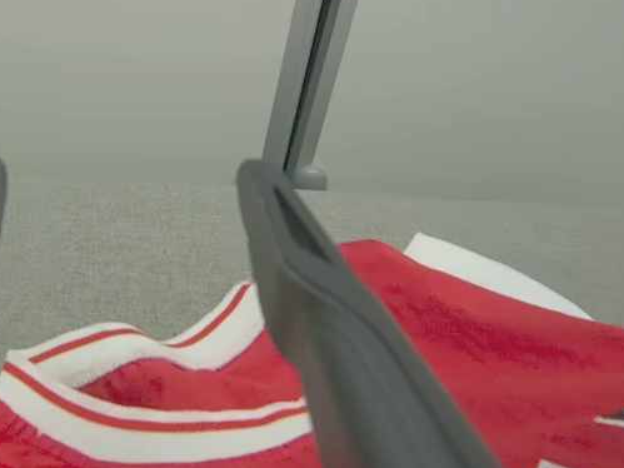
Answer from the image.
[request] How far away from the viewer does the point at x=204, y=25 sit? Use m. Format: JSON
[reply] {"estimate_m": 0.620}
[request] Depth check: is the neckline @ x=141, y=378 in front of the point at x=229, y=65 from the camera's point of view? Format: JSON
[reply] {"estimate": true}
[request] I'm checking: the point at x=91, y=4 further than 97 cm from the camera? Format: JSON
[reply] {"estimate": false}
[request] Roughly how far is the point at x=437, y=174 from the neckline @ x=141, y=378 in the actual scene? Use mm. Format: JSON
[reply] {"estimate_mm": 631}
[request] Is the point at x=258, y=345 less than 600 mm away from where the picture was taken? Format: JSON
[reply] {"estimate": true}
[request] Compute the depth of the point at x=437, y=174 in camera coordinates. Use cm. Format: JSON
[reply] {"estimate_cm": 81.6}
